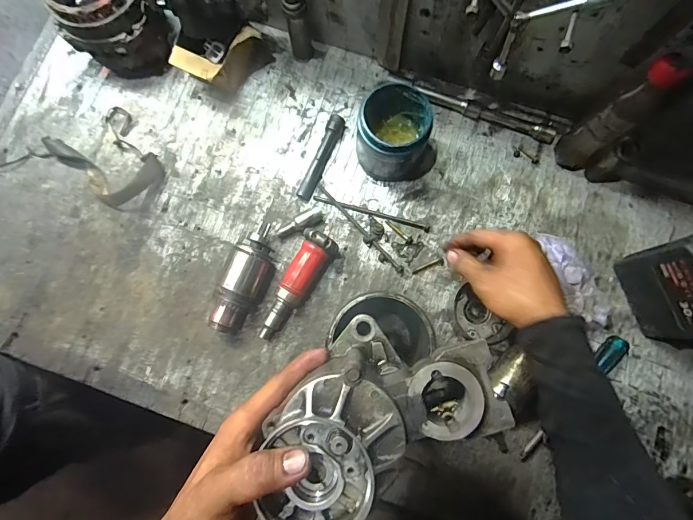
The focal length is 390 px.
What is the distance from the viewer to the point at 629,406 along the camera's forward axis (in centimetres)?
51.2

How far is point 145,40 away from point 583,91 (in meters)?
0.611

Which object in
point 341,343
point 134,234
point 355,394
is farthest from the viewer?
point 134,234

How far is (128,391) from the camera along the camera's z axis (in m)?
0.514

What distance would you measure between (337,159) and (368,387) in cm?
38.6

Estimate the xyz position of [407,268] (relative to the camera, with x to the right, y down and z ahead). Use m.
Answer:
(0.084, 0.012, 0.541)

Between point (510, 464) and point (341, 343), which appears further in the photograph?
point (510, 464)

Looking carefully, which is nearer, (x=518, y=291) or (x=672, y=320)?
(x=518, y=291)

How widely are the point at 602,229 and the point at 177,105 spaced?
653 mm

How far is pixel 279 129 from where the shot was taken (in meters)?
0.579

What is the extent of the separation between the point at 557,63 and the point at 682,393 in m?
0.460

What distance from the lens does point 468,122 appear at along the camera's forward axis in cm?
58.7

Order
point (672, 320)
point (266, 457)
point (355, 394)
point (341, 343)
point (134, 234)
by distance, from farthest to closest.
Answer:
point (134, 234) > point (672, 320) > point (341, 343) > point (355, 394) > point (266, 457)

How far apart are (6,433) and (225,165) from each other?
45.6 centimetres

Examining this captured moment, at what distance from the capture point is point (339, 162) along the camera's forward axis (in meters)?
0.572

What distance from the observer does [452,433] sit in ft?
0.911

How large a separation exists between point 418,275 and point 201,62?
0.410 meters

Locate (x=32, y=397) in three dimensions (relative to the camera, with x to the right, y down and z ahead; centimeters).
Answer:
(-43.8, 19.1, 54.4)

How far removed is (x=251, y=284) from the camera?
50.5cm

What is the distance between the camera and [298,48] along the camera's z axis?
592 mm

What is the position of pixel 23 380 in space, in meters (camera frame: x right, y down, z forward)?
(-0.450, 0.168, 0.544)

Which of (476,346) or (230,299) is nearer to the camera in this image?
(476,346)

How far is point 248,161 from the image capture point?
571 millimetres
